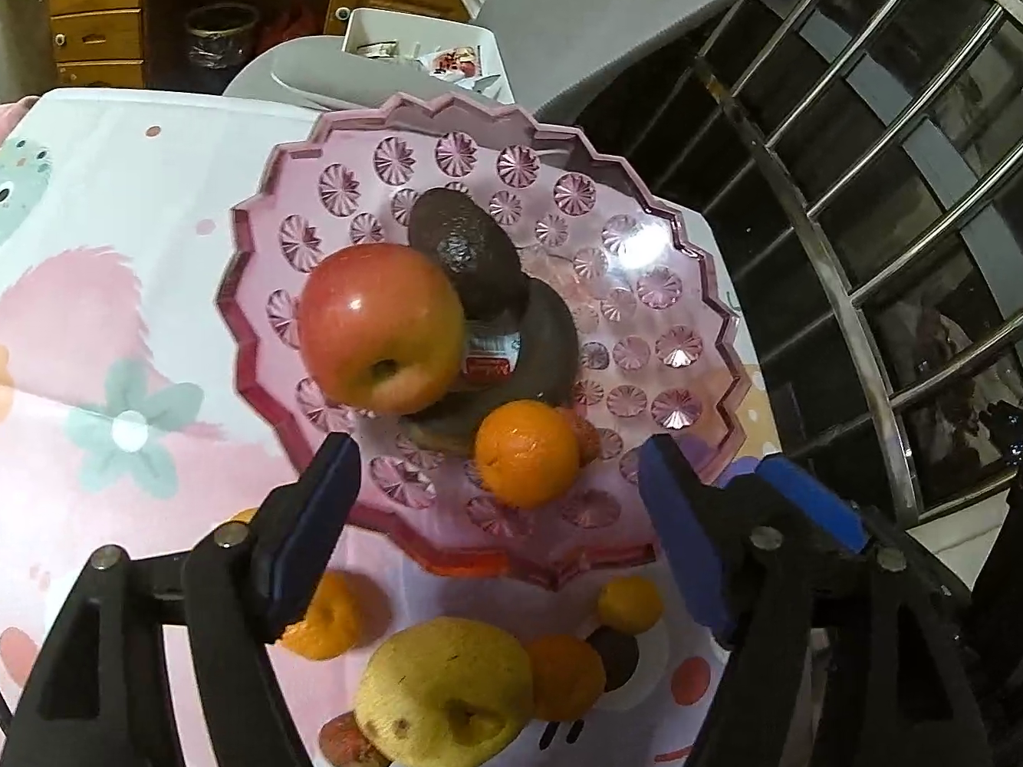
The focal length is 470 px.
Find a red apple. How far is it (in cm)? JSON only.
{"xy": [383, 327], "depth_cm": 16.0}
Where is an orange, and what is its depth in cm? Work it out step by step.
Pixel: (527, 462)
Edge pixels: (479, 475), (572, 431)
Size in the image = √((572 - 479)² + (475 - 431)²) = 103 px
True size ≈ 4.1 cm
Distance from the camera = focal length · true size / size in the image = 470 · 4.1 / 103 = 18.7 cm
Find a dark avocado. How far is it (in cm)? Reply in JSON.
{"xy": [451, 230], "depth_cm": 23.7}
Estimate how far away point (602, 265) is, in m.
0.304
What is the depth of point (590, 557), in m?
0.160
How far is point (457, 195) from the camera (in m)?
0.251
